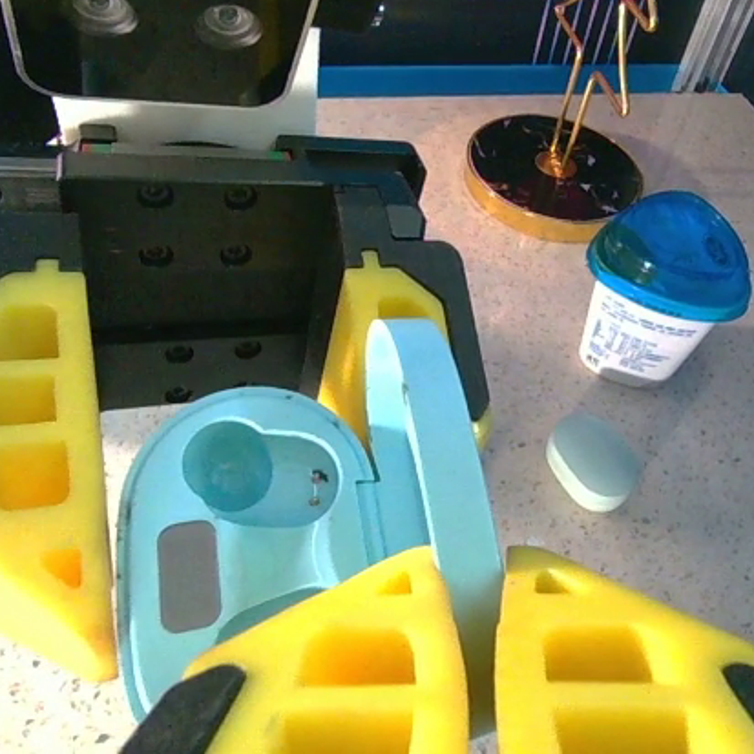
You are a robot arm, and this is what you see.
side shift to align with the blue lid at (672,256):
right: 12 cm
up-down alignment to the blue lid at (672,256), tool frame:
down: 8 cm
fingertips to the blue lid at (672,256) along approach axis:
33 cm
